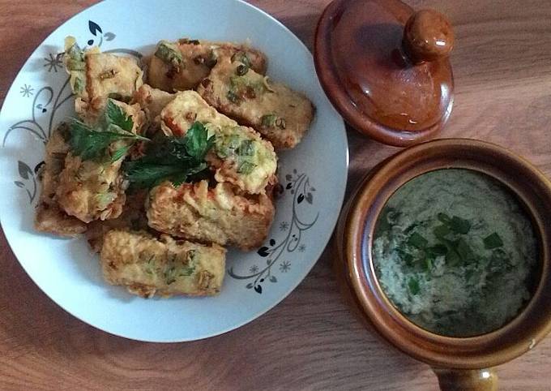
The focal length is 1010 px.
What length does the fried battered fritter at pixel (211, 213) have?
around 3.1 in
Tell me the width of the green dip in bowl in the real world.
Looks like 4.2 in.
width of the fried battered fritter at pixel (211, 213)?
About 1.5 in across.
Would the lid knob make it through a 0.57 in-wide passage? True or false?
false
